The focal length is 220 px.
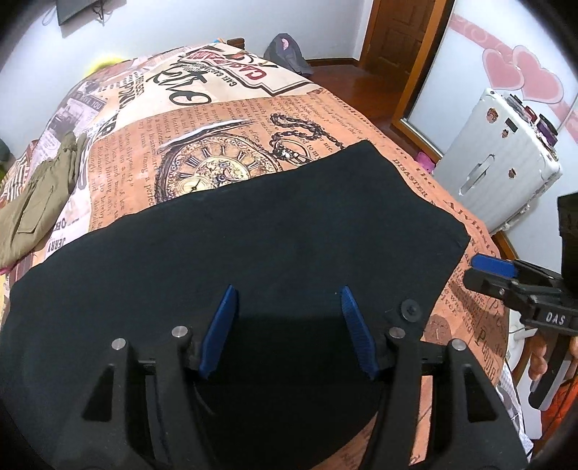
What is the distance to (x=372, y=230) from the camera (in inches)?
6.68

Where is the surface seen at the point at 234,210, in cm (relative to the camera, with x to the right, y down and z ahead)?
(-4.2, -1.7, 16.5)

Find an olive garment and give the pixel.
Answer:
[33,203]

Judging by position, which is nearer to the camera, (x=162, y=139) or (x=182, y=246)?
(x=182, y=246)

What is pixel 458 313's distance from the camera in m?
0.142

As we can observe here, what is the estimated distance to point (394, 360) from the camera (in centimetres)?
5.9

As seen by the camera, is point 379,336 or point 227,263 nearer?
point 379,336

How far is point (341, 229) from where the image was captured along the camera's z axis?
0.165 metres

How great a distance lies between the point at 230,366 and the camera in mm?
100

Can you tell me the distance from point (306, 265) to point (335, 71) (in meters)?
2.055

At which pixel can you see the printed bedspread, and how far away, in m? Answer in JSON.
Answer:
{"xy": [217, 119], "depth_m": 0.246}

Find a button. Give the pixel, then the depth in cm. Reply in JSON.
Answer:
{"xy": [411, 309], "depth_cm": 12.0}

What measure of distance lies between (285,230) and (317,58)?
2.067 meters

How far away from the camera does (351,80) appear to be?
1.482 metres

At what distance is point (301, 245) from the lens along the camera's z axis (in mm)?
149

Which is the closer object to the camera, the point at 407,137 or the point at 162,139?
the point at 162,139

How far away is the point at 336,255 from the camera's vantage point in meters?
0.148

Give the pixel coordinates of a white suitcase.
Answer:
[499,170]

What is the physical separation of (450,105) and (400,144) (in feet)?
1.303

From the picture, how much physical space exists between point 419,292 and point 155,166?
269 mm

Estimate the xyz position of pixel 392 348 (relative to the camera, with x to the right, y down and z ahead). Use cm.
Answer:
(3.6, 4.0, 6.3)
